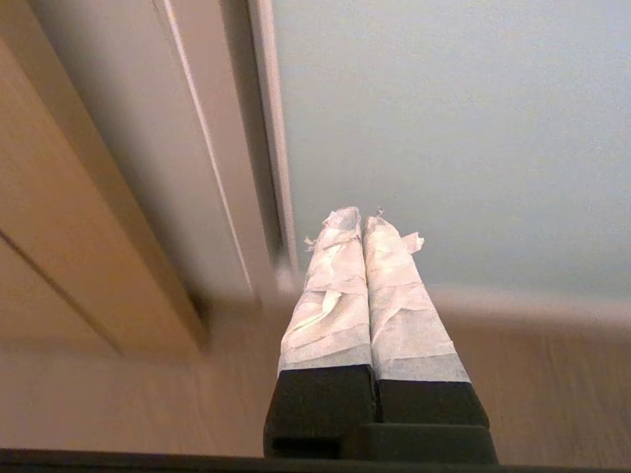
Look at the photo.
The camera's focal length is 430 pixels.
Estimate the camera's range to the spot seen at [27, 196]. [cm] The depth is 43.5 cm.
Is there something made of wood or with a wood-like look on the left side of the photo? Yes, there is an orange-brown wood-look panel on the left.
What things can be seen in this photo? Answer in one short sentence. I can see a black gripper with tape-wrapped fingers, a pale blue-grey panel with a light frame, a wood-look panel and a brown floor.
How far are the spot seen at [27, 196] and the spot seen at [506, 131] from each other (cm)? roughly 51.4 cm
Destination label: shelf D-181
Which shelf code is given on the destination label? The shelf code is D-181.
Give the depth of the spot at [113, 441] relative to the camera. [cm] The depth is 69.5 cm.
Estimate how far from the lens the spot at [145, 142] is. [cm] The camera is 50.7 cm from the spot at [145, 142].
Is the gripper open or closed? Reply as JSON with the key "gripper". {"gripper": "closed"}
